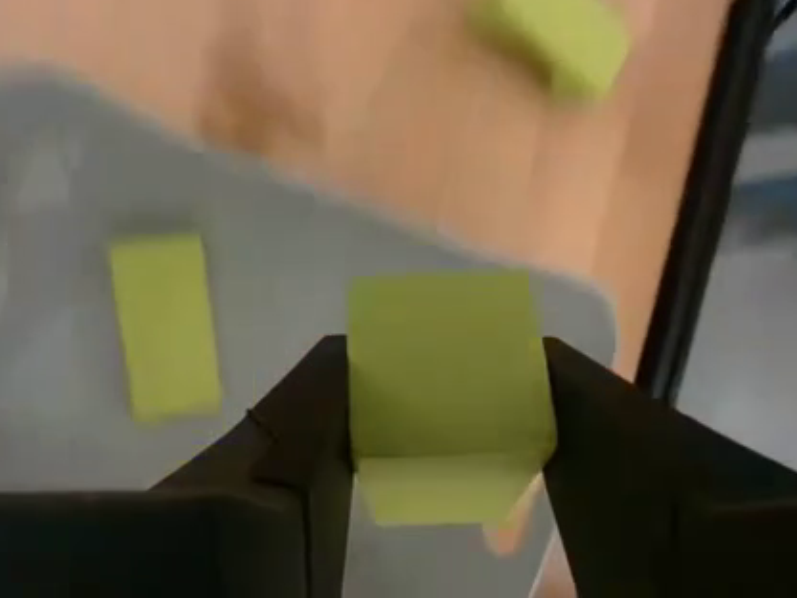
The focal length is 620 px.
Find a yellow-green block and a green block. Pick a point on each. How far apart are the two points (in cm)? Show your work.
Yellow-green block: at (159, 282), depth ≈ 20.2 cm
Green block: at (449, 380), depth ≈ 9.3 cm
Gap in the image plane ≈ 8.3 cm
Depth gap = 20.2 − 9.3 = 10.9 cm
Total distance = √(gap in the image plane² + depth gap²) = √(8.3² + 10.9²) = 13.7 cm
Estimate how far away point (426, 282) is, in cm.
10.2
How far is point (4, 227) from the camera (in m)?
0.20
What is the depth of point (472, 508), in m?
0.12
